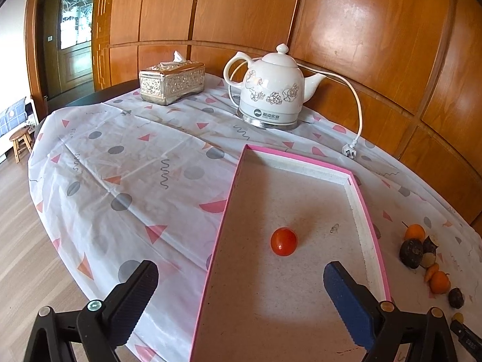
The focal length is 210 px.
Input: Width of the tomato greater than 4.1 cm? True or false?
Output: False.
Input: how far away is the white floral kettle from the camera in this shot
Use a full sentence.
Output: Measured from the camera, the white floral kettle is 37.1 cm away.
